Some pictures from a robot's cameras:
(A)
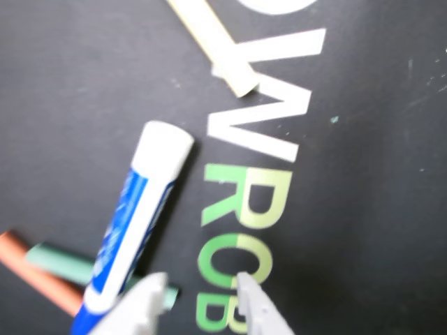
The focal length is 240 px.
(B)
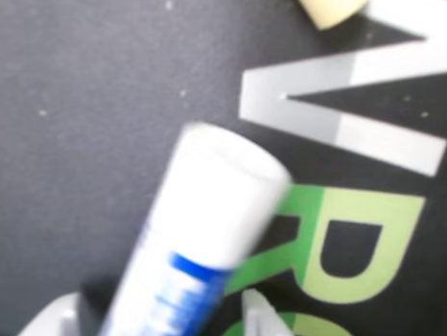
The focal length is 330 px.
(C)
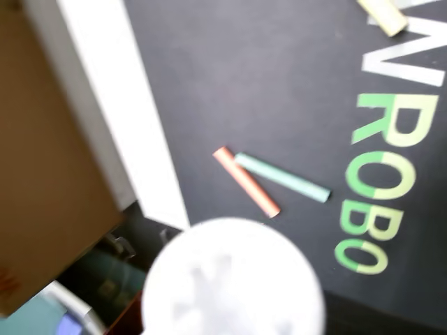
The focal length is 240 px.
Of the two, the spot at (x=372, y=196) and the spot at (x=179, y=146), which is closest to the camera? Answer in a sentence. Out of the spot at (x=372, y=196) and the spot at (x=179, y=146), closest to the camera is the spot at (x=372, y=196).
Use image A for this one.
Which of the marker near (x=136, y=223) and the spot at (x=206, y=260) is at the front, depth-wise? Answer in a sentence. Looking at the marker near (x=136, y=223) and the spot at (x=206, y=260), what sits nearer the lens is the marker near (x=136, y=223).
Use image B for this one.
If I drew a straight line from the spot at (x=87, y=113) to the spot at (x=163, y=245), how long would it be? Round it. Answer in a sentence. The actual distance between the spot at (x=87, y=113) and the spot at (x=163, y=245) is close to 3 centimeters.
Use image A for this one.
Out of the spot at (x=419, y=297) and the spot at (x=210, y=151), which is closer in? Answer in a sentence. When the spot at (x=419, y=297) and the spot at (x=210, y=151) are compared by distance to the camera, the closer is the spot at (x=210, y=151).
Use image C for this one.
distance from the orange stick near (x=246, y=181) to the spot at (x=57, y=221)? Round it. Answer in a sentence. The orange stick near (x=246, y=181) and the spot at (x=57, y=221) sit about 27 centimeters from each other.
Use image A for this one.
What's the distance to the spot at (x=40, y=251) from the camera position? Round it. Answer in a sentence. The camera's distance to the spot at (x=40, y=251) comes out to 12 centimeters.
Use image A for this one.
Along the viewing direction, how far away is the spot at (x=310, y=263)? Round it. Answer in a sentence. From where the picture was taken, the spot at (x=310, y=263) is about 13 centimeters away.
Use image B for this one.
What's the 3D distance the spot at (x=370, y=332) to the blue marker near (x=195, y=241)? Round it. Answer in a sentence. The Euclidean distance from the spot at (x=370, y=332) to the blue marker near (x=195, y=241) measures 6 centimeters.
